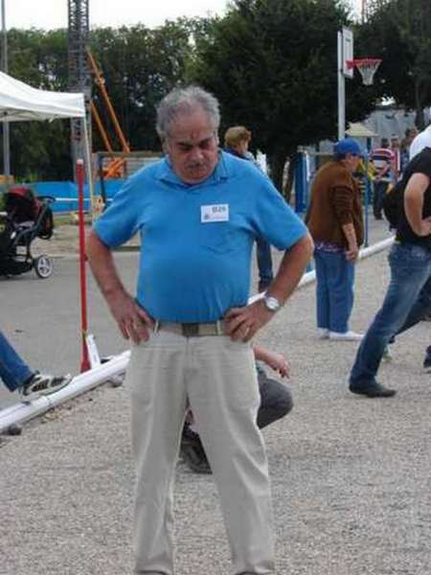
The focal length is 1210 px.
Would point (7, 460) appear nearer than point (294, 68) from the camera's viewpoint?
Yes

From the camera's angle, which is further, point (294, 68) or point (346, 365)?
point (294, 68)

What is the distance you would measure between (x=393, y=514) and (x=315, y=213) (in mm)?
5363

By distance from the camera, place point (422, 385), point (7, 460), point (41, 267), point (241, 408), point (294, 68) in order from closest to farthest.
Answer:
point (241, 408)
point (7, 460)
point (422, 385)
point (41, 267)
point (294, 68)

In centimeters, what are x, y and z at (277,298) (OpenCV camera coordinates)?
(22, 4, 426)

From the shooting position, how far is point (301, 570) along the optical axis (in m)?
4.65

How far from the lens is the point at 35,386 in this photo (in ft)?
24.9

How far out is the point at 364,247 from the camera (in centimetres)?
2047

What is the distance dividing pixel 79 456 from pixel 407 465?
1765 millimetres

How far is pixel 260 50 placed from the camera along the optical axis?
36.2m

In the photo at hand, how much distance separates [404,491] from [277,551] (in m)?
1.08

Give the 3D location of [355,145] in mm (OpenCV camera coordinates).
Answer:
(1183, -1199, 10242)

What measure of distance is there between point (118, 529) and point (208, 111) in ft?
6.73

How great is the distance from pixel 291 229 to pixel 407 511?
5.96 feet

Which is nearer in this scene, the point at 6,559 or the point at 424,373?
the point at 6,559

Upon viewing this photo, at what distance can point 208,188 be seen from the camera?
4.06m

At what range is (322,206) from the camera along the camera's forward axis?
34.0ft

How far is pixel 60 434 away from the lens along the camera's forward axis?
23.6ft

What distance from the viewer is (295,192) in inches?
1252

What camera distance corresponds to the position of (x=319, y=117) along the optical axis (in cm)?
3594

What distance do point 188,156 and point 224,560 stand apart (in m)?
1.70

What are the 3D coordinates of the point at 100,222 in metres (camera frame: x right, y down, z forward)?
(-0.41, -0.23, 4.33)

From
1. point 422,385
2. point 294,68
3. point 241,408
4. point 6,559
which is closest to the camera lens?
point 241,408
